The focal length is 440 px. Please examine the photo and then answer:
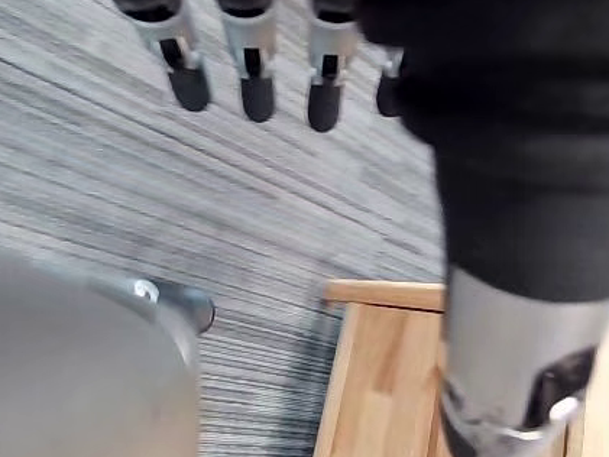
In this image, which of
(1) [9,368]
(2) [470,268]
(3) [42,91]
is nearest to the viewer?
(2) [470,268]

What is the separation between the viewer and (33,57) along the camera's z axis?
0.528 meters

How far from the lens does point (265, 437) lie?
0.676 meters

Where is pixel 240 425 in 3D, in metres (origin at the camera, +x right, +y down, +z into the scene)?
(-0.093, 0.290, 0.655)

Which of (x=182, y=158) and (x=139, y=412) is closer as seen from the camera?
(x=139, y=412)

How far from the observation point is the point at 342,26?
0.147 metres

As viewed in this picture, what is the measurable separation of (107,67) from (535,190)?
61.4cm

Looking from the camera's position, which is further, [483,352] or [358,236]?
[358,236]

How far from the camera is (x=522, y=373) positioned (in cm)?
7.6

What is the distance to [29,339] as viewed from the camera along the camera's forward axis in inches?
5.37

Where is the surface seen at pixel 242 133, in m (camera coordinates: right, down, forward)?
(-0.092, -0.140, 0.647)

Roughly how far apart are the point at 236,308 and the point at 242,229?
0.117 metres

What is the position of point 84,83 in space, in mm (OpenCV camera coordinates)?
(-275, -182, 551)

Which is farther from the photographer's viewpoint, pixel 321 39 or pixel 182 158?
pixel 182 158

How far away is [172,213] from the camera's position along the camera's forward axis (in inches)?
23.49

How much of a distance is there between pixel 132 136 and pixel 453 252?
57.1cm

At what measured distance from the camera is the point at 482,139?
0.186 ft

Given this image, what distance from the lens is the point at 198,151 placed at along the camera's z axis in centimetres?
61.6

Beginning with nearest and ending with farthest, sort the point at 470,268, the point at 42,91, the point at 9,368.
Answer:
the point at 470,268 < the point at 9,368 < the point at 42,91

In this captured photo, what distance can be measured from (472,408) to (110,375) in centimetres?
11.4

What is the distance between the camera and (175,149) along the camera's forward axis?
601mm

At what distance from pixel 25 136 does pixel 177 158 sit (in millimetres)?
174

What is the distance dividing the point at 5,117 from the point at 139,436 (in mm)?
507
